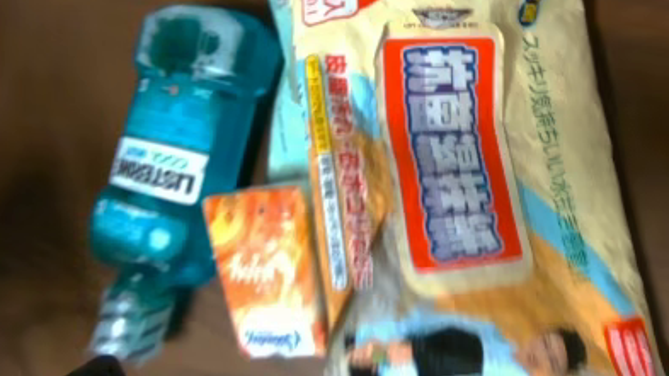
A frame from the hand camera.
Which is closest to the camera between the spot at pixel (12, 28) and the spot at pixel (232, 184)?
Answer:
spot at pixel (232, 184)
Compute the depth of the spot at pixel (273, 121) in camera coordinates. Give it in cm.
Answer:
26
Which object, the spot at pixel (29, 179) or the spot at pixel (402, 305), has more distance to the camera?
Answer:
spot at pixel (29, 179)
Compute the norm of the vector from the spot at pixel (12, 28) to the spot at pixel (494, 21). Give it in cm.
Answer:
34
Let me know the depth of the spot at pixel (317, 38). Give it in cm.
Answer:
19
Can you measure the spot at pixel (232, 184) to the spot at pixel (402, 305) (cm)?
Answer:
13
